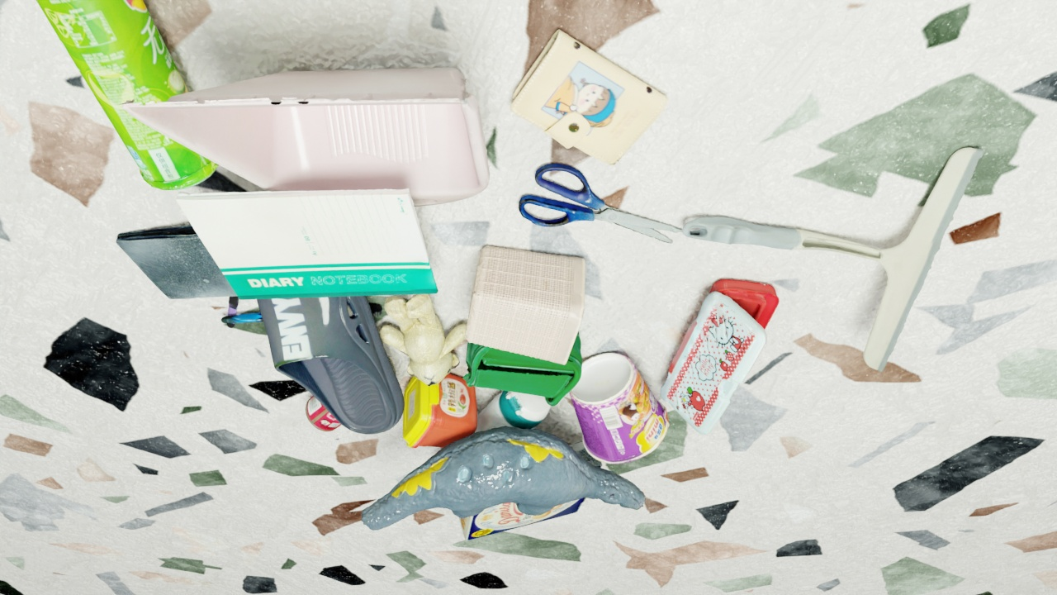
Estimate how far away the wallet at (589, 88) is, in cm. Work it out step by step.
Endpoints: (530, 67), (640, 136)
Real size: about 11.2 cm
Size in the image = sqrt((640 - 530)^2 + (136 - 67)^2) = 130 px
Focal length: about 760 px
Distance from the camera = focal length * real size / size in the image = 760 * 11.2 / 130 = 65.5 cm
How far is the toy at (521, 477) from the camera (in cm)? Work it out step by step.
Endpoints: (362, 518), (645, 495)
Real size: about 34.5 cm
Size in the image = sqrt((645 - 362)^2 + (518 - 495)^2) = 284 px
Distance from the camera = focal length * real size / size in the image = 760 * 34.5 / 284 = 92.3 cm
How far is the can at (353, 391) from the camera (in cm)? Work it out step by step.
Endpoints: (305, 364), (399, 418)
Real size: about 13.6 cm
Size in the image = sqrt((399 - 305)^2 + (418 - 364)^2) = 108 px
Distance from the camera = focal length * real size / size in the image = 760 * 13.6 / 108 = 95.7 cm
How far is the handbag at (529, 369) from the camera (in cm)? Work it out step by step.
Endpoints: (464, 377), (581, 370)
Real size: about 13.6 cm
Size in the image = sqrt((581 - 464)^2 + (377 - 370)^2) = 117 px
Distance from the camera = focal length * real size / size in the image = 760 * 13.6 / 117 = 88.3 cm
